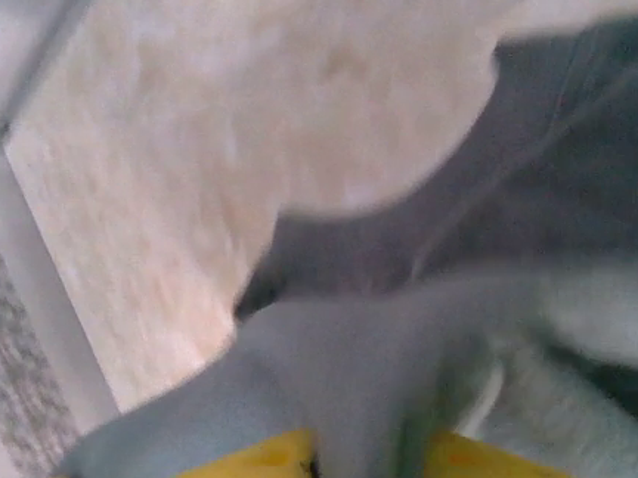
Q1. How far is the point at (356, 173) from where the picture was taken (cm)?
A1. about 24.5 cm

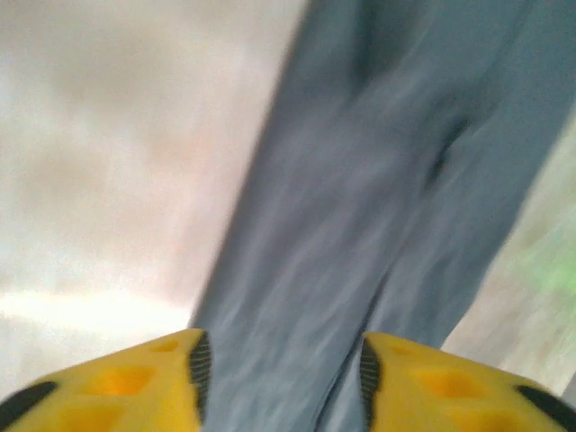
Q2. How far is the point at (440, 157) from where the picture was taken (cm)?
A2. about 23.8 cm

